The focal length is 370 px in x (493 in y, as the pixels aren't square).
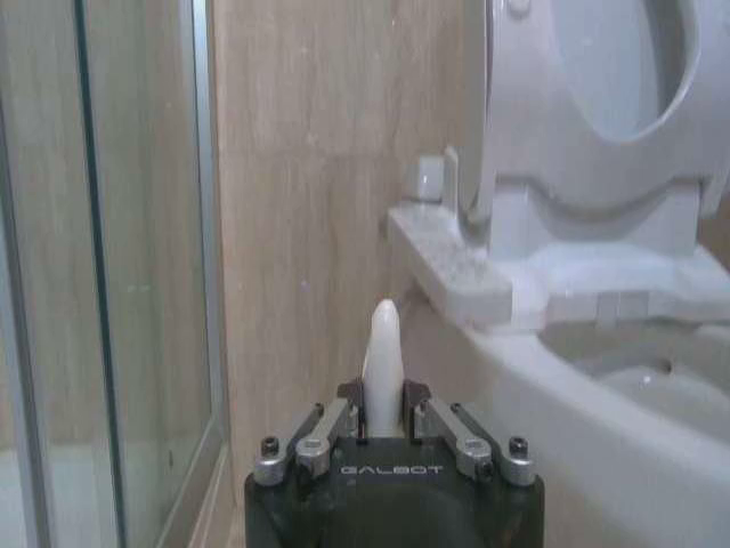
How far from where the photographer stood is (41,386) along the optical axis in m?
0.326

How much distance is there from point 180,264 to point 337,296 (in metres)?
0.296

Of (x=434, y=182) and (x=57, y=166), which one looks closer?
(x=57, y=166)

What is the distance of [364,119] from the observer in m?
0.747

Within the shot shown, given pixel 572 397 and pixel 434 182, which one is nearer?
pixel 572 397

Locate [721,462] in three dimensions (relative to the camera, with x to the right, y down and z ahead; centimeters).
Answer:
(24.0, 9.3, 24.6)

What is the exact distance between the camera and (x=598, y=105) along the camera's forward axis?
0.532 meters

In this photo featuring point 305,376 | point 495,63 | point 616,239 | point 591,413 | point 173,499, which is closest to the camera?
point 591,413

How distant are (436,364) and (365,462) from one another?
1.357 feet

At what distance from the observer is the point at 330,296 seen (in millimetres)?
769

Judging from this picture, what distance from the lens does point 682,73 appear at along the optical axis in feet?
1.638

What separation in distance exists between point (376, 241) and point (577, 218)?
38.4cm

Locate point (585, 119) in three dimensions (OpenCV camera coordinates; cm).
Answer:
(28.2, -15.2, 46.8)

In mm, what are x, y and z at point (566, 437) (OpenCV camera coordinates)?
(175, 105, 319)

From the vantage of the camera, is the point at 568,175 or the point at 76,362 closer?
the point at 76,362

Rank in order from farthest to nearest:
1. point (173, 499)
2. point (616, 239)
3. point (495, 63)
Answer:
point (173, 499) > point (616, 239) > point (495, 63)

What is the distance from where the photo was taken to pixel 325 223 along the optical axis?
744 millimetres

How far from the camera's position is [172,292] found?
0.619 metres

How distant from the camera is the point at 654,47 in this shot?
53.4 centimetres

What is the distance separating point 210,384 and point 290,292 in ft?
0.658

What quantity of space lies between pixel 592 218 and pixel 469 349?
0.250 metres

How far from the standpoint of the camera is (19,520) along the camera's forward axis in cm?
30.8

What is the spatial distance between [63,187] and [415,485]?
398 mm
